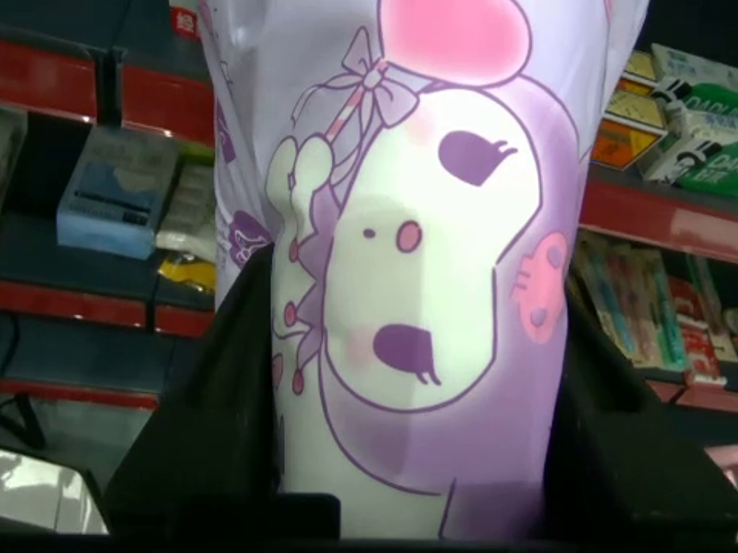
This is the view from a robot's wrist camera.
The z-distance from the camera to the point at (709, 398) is 0.904 metres.
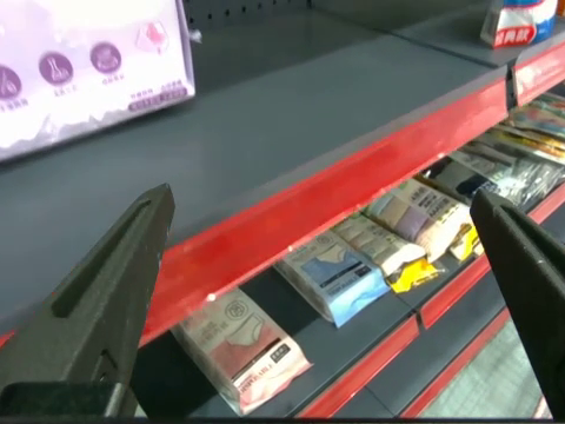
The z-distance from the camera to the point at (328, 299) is 0.623 metres.
